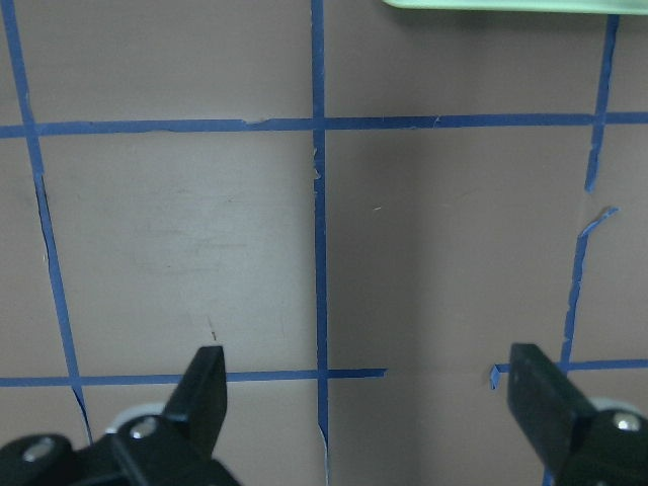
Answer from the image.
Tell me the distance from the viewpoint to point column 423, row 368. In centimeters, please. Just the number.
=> 46.5
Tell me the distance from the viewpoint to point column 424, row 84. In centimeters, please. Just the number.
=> 39.0
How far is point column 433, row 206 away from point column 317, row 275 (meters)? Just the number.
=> 0.122
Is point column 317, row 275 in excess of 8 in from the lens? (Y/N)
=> Y
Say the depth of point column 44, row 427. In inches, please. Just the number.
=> 18.5
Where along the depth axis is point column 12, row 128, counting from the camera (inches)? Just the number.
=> 15.3
